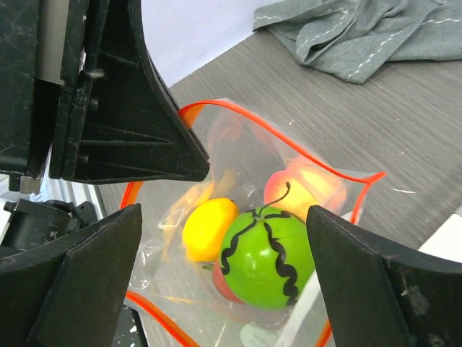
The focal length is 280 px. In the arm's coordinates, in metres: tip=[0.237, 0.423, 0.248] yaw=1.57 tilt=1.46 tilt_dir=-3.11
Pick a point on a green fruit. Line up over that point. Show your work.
Green fruit: pixel (267, 263)
Where the gripper would land: (252, 254)
Gap right in the picture ~ 0.010 m
Gap up in the picture ~ -0.007 m
Picture right, in the arm's axes = (cos(yaw), sin(yaw)) = (cos(1.57), sin(1.57)) = (0.001, 1.000)
Picture up, in the arm's axes = (-sin(yaw), cos(yaw)) = (-1.000, 0.001)
Move = gap right * picture right + gap up * picture up = 0.010 * (0.001, 1.000) + (-0.007) * (-1.000, 0.001) = (0.007, 0.010) m
New position = tip + move = (0.237, 0.423) + (0.007, 0.010) = (0.244, 0.433) m
Length of the move = sqrt(0.007**2 + 0.010**2) = 0.012 m
Lined up already (within 0.02 m)? 0.012 < 0.02, so yes
